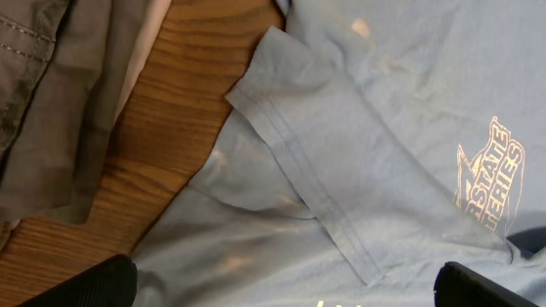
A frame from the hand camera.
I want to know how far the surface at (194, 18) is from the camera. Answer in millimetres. That's 191 millimetres.
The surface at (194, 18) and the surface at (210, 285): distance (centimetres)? I get 16.7 centimetres.
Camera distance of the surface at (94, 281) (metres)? About 0.077 metres from the camera.
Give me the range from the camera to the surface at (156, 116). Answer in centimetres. About 19.6 centimetres.
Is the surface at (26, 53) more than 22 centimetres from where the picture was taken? No.
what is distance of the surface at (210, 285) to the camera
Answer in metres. Depth: 0.208 metres.
